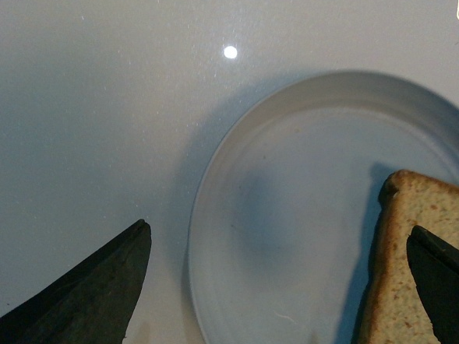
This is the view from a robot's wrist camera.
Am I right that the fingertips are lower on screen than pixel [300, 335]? no
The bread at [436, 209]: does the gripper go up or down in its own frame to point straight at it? down
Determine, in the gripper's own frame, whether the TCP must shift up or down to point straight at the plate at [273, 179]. down
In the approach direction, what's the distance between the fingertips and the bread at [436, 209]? ~58 mm
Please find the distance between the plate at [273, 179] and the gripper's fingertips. ~82 mm
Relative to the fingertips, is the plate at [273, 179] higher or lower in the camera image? higher
